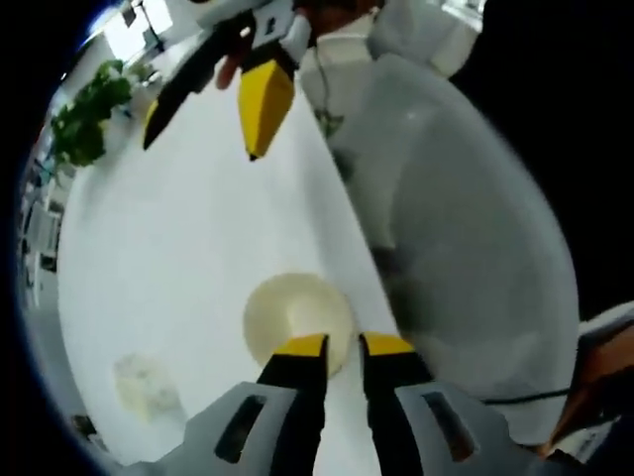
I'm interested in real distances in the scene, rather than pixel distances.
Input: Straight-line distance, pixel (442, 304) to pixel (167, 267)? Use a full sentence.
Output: Pixel (442, 304) and pixel (167, 267) are 36.2 cm apart.
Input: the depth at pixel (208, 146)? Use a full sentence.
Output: Relative to the camera, pixel (208, 146) sits at a depth of 28.3 cm.
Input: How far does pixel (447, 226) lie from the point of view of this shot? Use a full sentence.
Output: Pixel (447, 226) has a depth from the camera of 19.2 cm.
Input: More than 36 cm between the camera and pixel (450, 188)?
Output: no
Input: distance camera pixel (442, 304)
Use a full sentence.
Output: From the viewpoint of this photo, pixel (442, 304) is 20.1 cm away.
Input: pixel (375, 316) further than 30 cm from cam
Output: no
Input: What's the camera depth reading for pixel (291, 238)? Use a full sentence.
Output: The estimated depth of pixel (291, 238) from the camera is 24.4 cm.
